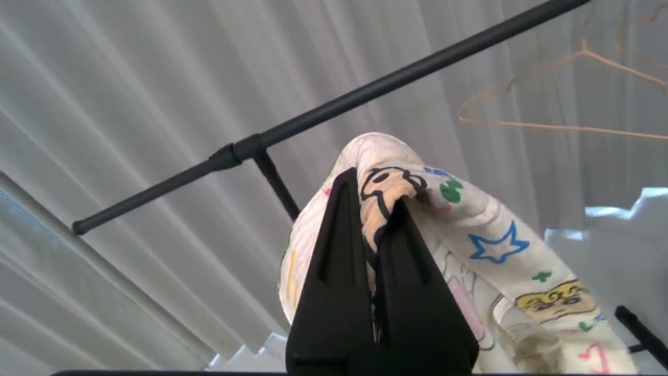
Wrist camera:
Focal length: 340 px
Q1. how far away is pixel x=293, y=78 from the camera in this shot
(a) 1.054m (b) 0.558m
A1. a

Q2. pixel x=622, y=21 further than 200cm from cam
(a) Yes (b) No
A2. b

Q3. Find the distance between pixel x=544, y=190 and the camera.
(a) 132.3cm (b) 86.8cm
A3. a

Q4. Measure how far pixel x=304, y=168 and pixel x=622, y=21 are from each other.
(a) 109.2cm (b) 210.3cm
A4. a

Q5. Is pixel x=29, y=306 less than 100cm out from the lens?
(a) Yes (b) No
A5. b

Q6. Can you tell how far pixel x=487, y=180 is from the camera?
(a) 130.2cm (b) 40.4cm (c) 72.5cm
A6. a

